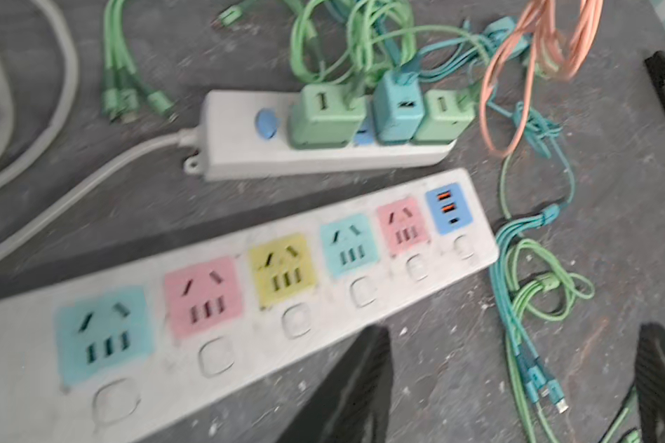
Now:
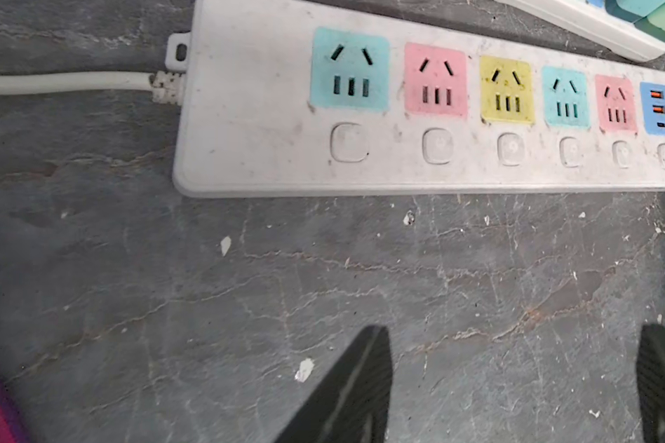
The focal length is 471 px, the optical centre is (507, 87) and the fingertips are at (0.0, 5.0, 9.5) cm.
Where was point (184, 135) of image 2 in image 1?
out of view
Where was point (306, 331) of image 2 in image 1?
out of view
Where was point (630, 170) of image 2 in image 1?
[428, 278]
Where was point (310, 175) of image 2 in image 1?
out of view
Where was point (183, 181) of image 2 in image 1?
out of view
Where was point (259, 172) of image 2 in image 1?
out of view
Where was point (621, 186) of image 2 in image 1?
[422, 296]
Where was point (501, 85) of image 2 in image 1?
[276, 266]
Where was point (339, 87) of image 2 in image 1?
[94, 354]
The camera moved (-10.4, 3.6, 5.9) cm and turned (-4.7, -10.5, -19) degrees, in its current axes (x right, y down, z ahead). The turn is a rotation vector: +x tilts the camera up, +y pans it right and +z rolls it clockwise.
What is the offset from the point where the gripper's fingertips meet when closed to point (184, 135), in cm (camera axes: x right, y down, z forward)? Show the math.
Match in image 1: out of view, so can't triangulate
Estimated depth: about 17.0 cm
Right of the camera = (x - centre x) * depth / focal length = (184 - 507) * 17.0 / 471 = -11.7 cm
Down from the camera = (y - centre y) * depth / focal length = (135 - 87) * 17.0 / 471 = 1.7 cm
Offset = (right, down, depth) - fingertips = (-11.7, 1.7, 17.0) - (0.0, 5.0, 9.5) = (-11.7, -3.3, 7.5) cm
Would the fingertips close on that exact spot? no
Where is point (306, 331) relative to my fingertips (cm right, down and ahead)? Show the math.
Match in image 1: out of view, so can't triangulate
Estimated depth: about 20.0 cm
Right of the camera: about -8.6 cm
Down from the camera: about 9.7 cm
Offset = (right, down, depth) - fingertips = (-8.6, 9.7, 20.0) - (0.0, 5.0, 9.5) = (-8.6, 4.7, 10.5) cm
Would the fingertips close on that exact spot? no
